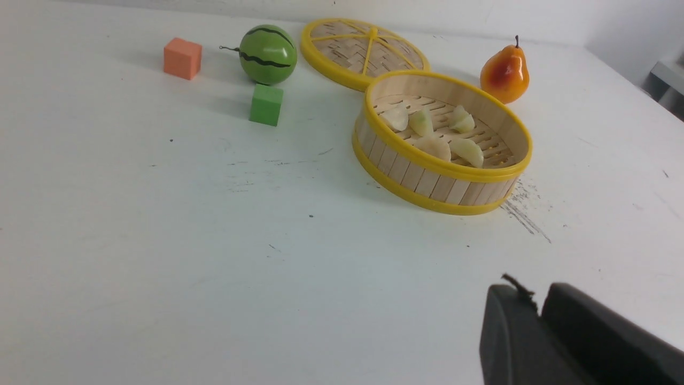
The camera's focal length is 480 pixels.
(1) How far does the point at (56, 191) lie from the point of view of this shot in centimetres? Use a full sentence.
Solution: The point at (56, 191) has a depth from the camera of 44.7 centimetres.
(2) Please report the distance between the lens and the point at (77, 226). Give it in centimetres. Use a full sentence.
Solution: The range from the camera to the point at (77, 226) is 42.5 centimetres.
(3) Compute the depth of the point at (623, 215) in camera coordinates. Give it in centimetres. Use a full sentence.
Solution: In camera coordinates, the point at (623, 215) has a depth of 66.7 centimetres.
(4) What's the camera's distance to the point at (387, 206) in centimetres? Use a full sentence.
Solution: The camera's distance to the point at (387, 206) comes out to 55.1 centimetres.
